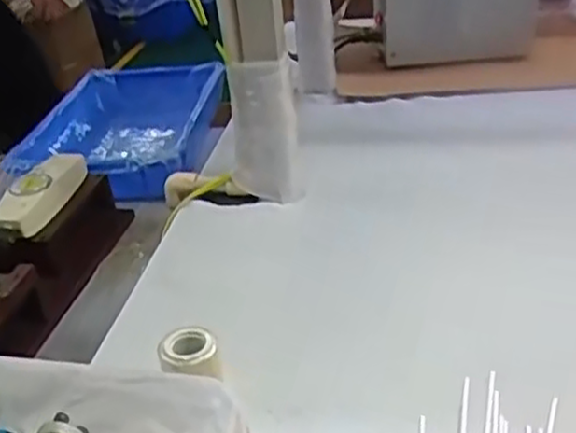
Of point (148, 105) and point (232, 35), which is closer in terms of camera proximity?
point (232, 35)

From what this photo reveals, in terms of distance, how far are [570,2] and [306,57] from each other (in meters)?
0.53

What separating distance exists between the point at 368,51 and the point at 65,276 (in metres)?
0.66

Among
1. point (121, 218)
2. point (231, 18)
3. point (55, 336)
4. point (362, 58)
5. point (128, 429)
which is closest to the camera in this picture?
point (128, 429)

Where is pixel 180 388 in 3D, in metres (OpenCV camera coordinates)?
(-0.079, 0.126, 0.537)

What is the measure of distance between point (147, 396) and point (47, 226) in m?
0.47

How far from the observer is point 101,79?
1.46 metres

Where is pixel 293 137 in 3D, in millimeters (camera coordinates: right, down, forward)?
(6, -91, 862)

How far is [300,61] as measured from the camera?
119.8cm

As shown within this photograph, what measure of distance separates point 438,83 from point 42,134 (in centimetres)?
68.5

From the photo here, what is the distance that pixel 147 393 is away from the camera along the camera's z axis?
53.8 centimetres

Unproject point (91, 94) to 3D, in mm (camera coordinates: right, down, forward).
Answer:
(-386, -239, 1465)

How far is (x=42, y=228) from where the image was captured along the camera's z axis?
3.067 feet

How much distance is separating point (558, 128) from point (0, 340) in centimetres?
79.4

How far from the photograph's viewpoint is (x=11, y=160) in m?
1.18

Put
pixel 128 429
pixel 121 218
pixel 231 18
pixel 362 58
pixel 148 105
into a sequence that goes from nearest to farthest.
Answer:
pixel 128 429
pixel 231 18
pixel 121 218
pixel 362 58
pixel 148 105

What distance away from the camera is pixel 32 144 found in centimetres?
124.3

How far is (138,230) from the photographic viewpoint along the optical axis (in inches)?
42.95

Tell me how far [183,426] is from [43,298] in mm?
441

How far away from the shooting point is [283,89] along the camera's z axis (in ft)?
2.69

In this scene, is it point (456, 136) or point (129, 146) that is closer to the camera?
point (456, 136)

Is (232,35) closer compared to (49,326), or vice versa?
(232,35)

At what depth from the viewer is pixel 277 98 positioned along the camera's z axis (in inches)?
32.45
